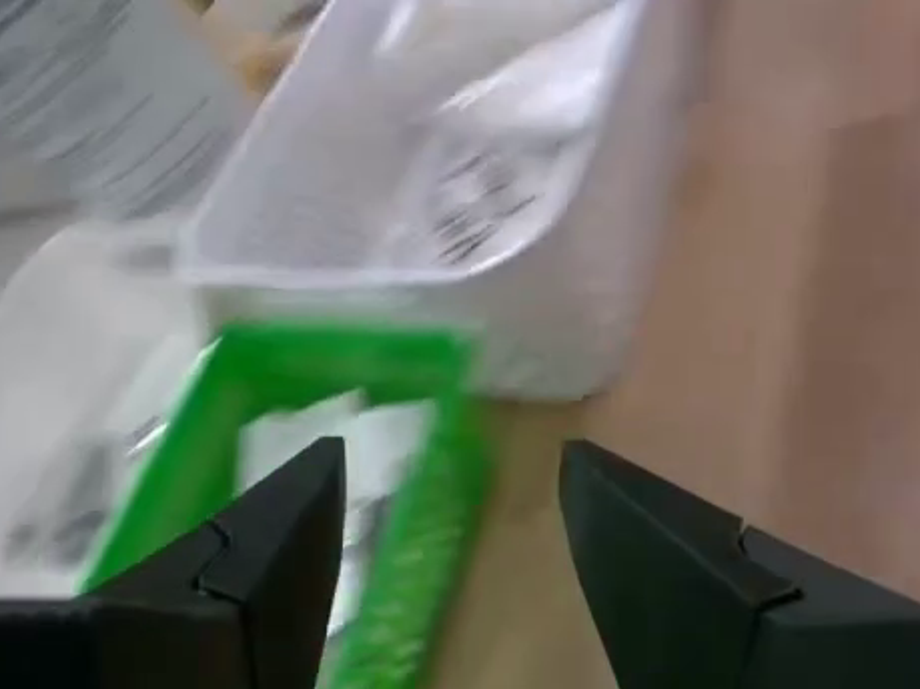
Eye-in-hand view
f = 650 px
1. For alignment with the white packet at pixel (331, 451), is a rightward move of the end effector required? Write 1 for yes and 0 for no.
0
